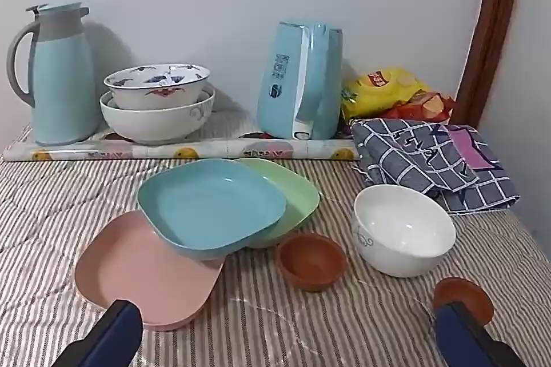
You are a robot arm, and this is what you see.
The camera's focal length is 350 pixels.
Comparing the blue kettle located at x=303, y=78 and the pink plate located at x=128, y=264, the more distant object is the blue kettle.
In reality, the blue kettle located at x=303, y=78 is 130 mm wide.
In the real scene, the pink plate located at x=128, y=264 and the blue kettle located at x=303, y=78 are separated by 364 mm, point to point.
